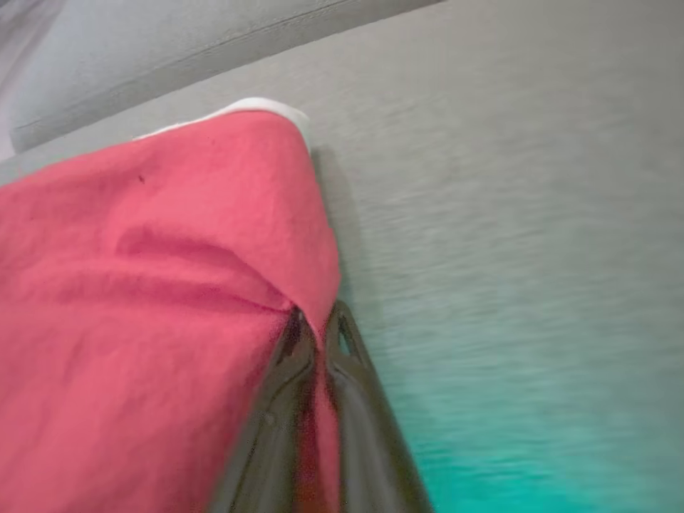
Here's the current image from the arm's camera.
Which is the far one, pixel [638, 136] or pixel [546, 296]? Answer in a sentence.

Pixel [638, 136] is farther.

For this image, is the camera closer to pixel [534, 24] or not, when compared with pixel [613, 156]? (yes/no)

no

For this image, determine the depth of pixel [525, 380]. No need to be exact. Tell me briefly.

Maybe 0.09 metres.

